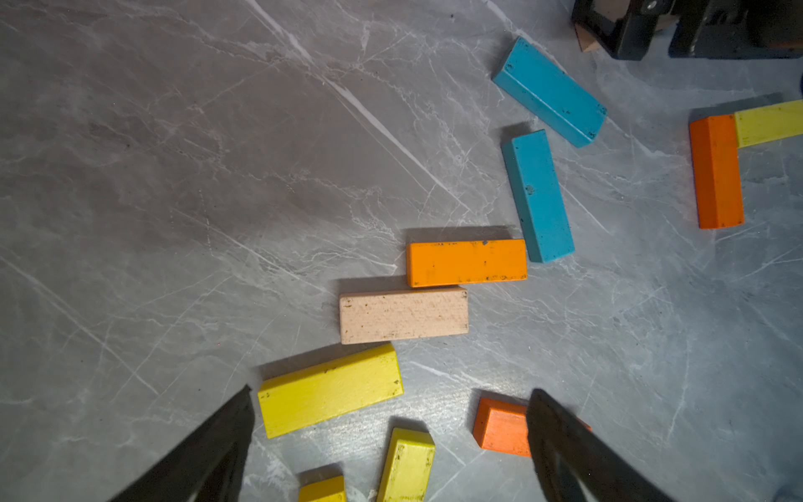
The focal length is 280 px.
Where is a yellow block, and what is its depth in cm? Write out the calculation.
Location: (329, 388)
Endpoints: (261, 411), (399, 369)
Size in pixels = sqrt((399 - 261)^2 + (411 - 369)^2) = 144 px
True size: about 8.7 cm
Depth = focal length * true size / size in pixels = 280 * 8.7 / 144 = 16.9 cm
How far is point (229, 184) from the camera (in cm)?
18.2
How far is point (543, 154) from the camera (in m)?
0.208
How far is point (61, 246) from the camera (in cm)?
16.6
